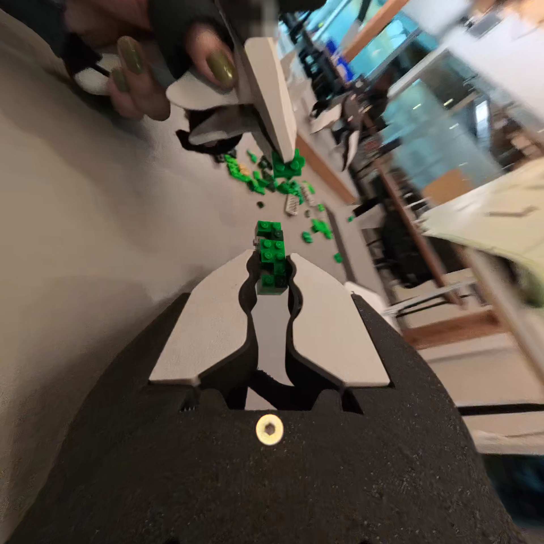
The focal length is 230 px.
Between the table at [88, 235] and the surface at [380, 50], the one lying at greater depth is the surface at [380, 50].
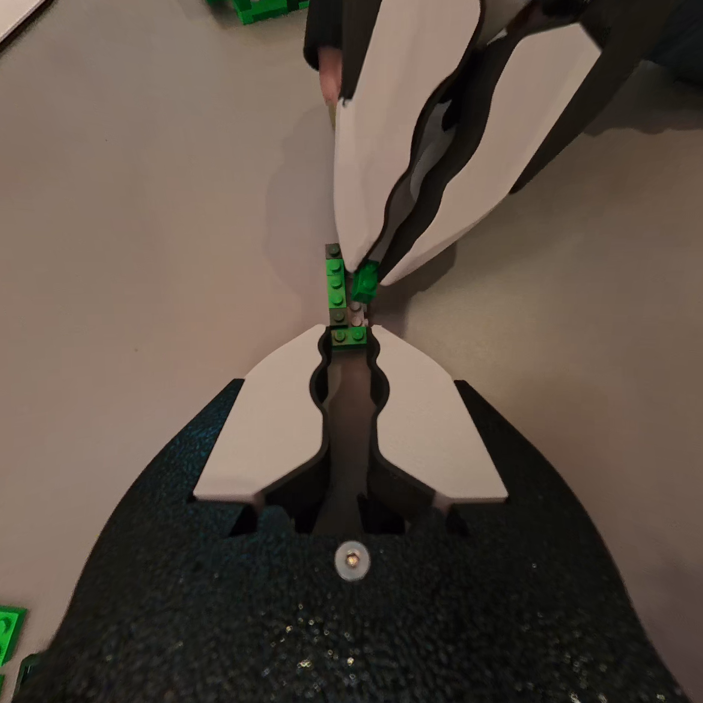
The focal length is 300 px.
Between the surface at [72, 426] and the built green block at [261, 2], the one lying at greater depth is the built green block at [261, 2].
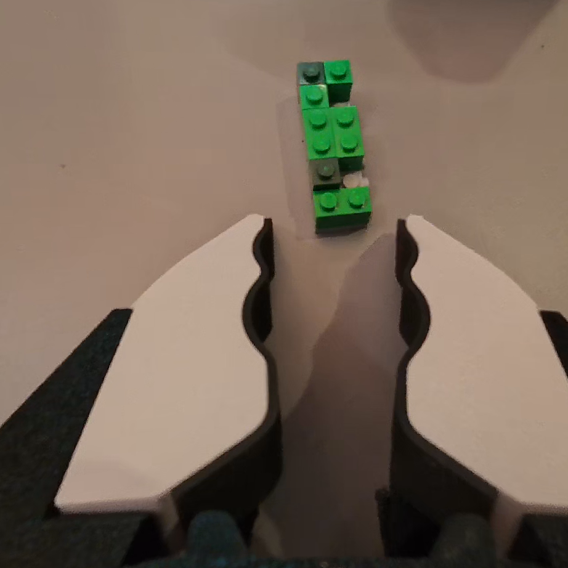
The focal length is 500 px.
Between the surface at [119, 74] and the small green lego assembly at [334, 146], the one lying at greater depth is the surface at [119, 74].
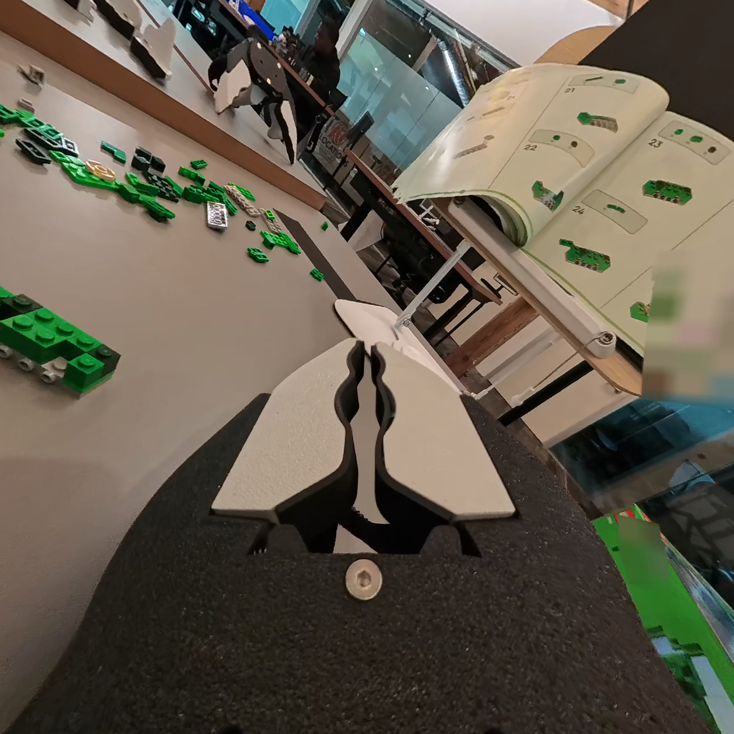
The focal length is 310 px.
Between the open pale green instruction booklet at [575, 170] and the surface at [436, 341], the one lying at greater depth is the surface at [436, 341].
